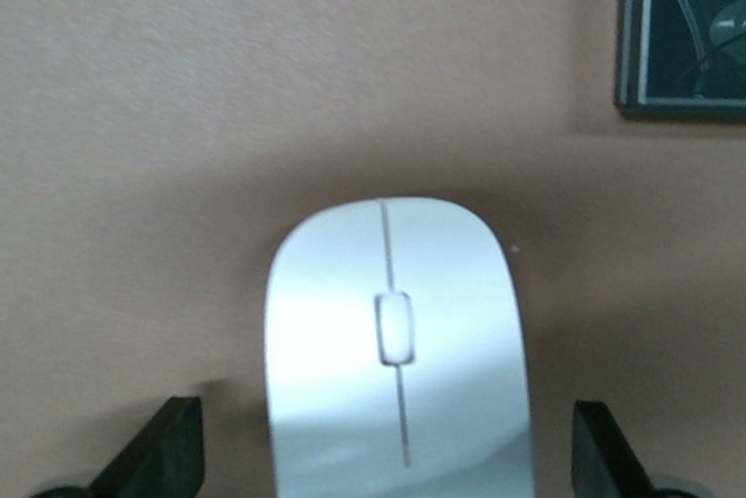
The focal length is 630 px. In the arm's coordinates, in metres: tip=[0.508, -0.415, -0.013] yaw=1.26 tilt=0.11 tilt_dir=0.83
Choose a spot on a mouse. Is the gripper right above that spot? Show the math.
Mouse: at (399, 414)
Spot straight below the gripper: (388, 415)
Gap right in the picture ≈ 0.001 m
Gap up in the picture ≈ 0.016 m
Picture right, in the arm's axes = (cos(yaw), sin(yaw)) = (cos(1.26), sin(1.26)) = (0.306, 0.952)
Picture up, in the arm's axes = (-sin(yaw), cos(yaw)) = (-0.952, 0.306)
Move = gap right × picture right + gap up × picture up = 0.001 × (0.306, 0.952) + 0.016 × (-0.952, 0.306) = (-0.015, 0.006) m
Target = tip + move = (0.508, -0.415) + (-0.015, 0.006) = (0.493, -0.409) m
Distance to move = √((-0.015)² + 0.006²) = 0.016 m
Lined up (within 0.02 m)? 0.016 < 0.02, so yes
